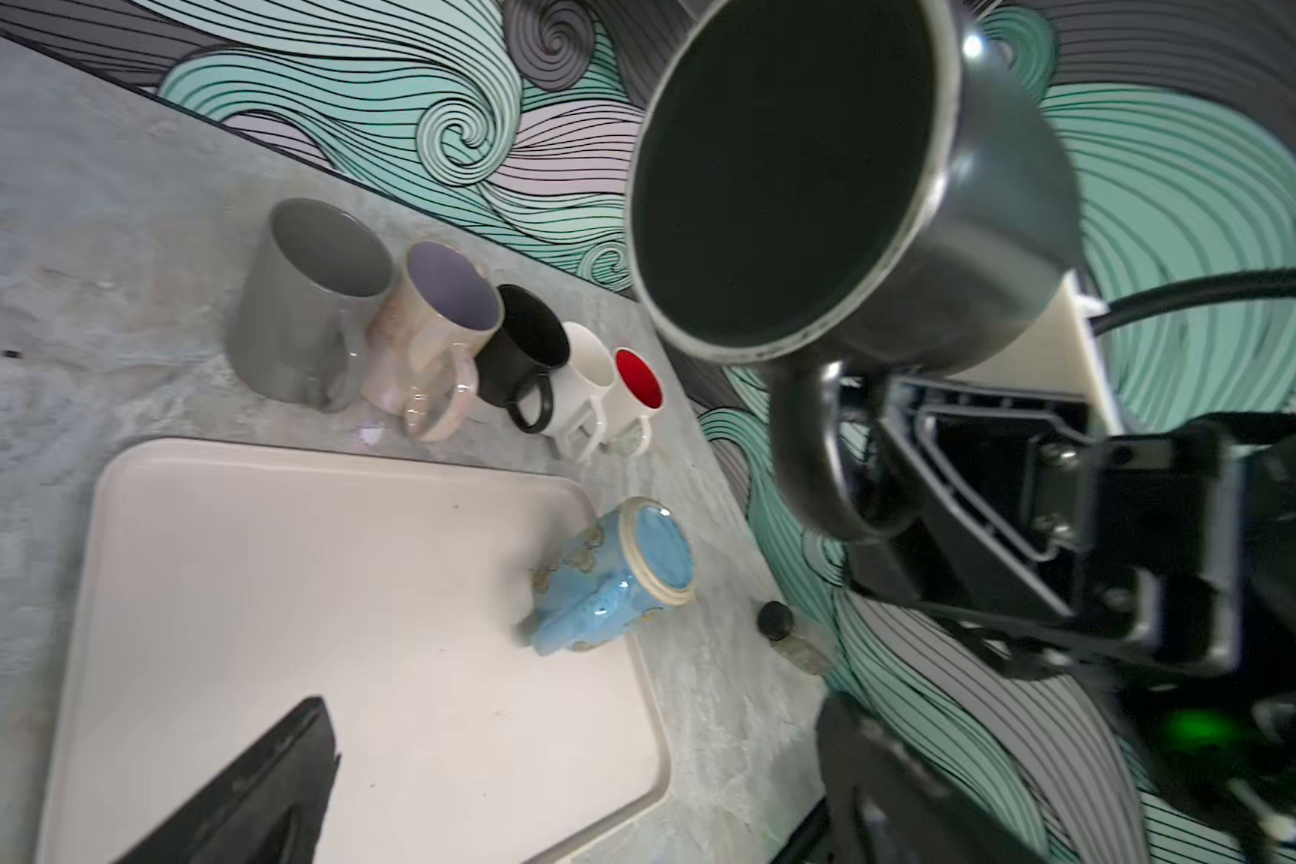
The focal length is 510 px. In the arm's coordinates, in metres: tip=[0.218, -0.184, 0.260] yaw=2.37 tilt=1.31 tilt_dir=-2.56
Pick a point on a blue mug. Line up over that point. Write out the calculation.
Blue mug: pixel (611, 580)
Spot straight below the gripper: (239, 849)
Gap right in the image ~ 0.166 m
Gap up in the image ~ 0.146 m
Image right, in the arm's axes = (cos(yaw), sin(yaw)) = (cos(2.37), sin(2.37)) = (-0.717, 0.697)
Image up, in the arm's axes = (-sin(yaw), cos(yaw)) = (-0.697, -0.717)
Move = gap right * image right + gap up * image up = 0.166 * (-0.717, 0.697) + 0.146 * (-0.697, -0.717) = (-0.221, 0.011) m
Target = tip + move = (0.218, -0.184) + (-0.221, 0.011) = (-0.003, -0.173) m
Distance to move = sqrt((-0.221)**2 + 0.011**2) = 0.221 m
Lined up before moving (within 0.02 m)? 0.221 >= 0.02, so no
